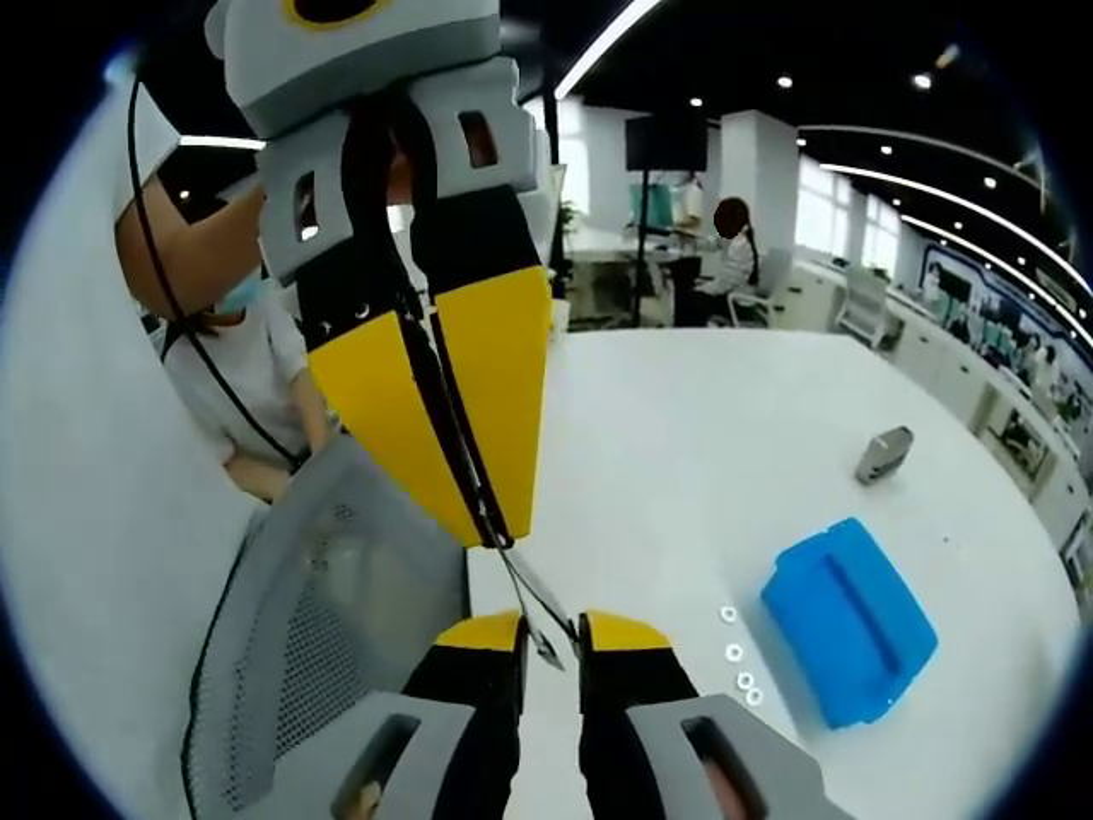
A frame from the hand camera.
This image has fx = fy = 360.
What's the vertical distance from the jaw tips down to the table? 14.5 cm
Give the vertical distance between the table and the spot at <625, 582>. 0.0 cm
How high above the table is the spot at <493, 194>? 27.3 cm
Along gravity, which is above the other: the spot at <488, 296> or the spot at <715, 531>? The spot at <488, 296>
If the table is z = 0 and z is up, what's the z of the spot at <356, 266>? 26.2 cm
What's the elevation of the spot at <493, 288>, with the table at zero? 25.4 cm
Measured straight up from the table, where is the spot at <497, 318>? 24.7 cm
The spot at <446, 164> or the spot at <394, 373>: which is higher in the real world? The spot at <446, 164>
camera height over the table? 27.0 cm
